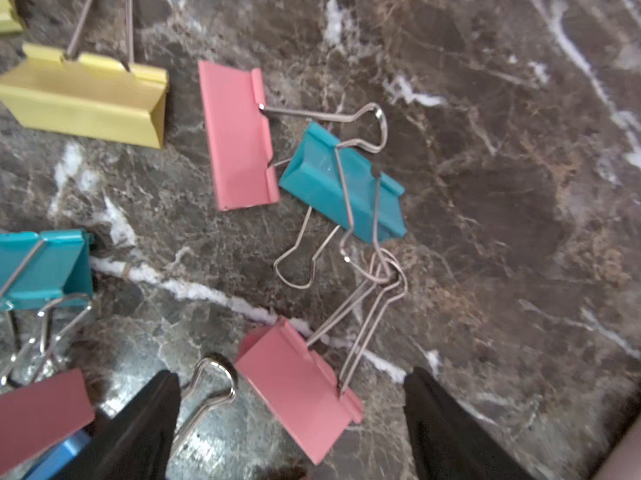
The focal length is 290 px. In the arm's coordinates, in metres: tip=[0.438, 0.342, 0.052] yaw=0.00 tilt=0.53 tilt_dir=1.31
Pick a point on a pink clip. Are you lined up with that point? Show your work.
Pink clip: pixel (297, 402)
Where the gripper would land: (283, 366)
Error right in the picture ≈ 0.006 m
Error up in the picture ≈ -0.013 m
Picture right, in the arm's axes = (cos(yaw), sin(yaw)) = (cos(0.00), sin(0.00)) = (1.000, 0.000)
Picture up, in the arm's axes = (-sin(yaw), cos(yaw)) = (0.000, 1.000)
Move = error right · picture right + error up · picture up = 0.006 · (1.000, 0.000) + (-0.013) · (0.000, 1.000) = (0.006, -0.013) m
New position = tip + move = (0.438, 0.342) + (0.006, -0.013) = (0.444, 0.329) m
Length of the move = √(0.006² + (-0.013)²) = 0.014 m
Lined up (within 0.02 m)? 0.014 < 0.02, so yes
